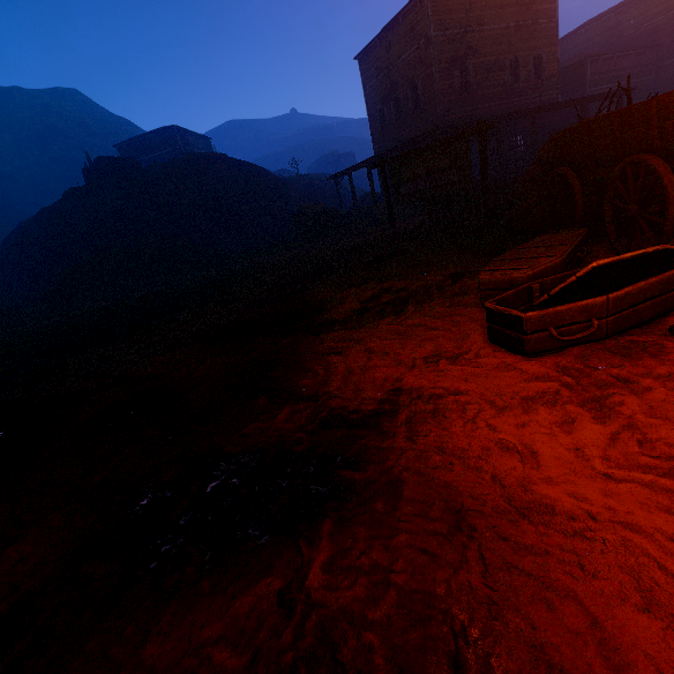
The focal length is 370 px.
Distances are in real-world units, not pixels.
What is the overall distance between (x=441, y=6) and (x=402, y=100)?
16.2 feet

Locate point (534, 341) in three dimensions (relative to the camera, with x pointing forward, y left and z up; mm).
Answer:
(2822, -1480, -36)

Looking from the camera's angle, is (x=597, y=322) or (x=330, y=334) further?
(x=330, y=334)

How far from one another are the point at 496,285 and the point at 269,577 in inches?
135

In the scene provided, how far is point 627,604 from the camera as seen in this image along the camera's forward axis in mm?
1200

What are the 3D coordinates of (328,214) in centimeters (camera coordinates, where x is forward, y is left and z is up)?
(2284, 55, 747)

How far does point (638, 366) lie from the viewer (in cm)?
246

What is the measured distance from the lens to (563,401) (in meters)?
2.27

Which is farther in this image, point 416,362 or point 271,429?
point 416,362

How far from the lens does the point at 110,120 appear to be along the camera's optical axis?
7531cm

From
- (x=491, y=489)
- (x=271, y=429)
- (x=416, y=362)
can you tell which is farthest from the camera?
(x=416, y=362)

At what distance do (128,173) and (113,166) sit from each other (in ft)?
3.95

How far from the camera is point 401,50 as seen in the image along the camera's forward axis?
24.0 meters

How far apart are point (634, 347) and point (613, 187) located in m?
2.99

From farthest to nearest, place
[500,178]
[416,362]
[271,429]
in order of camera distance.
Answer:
[500,178], [416,362], [271,429]

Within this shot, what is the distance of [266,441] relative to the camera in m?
2.58

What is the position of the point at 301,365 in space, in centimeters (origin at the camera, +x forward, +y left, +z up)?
(379, 36, -30)

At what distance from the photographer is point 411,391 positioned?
9.20 feet

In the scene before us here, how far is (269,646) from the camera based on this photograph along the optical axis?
1.30 meters

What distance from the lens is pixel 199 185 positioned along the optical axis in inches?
1151

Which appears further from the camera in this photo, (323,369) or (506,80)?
(506,80)

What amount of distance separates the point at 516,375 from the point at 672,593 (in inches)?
62.4

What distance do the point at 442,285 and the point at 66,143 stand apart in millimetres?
85011
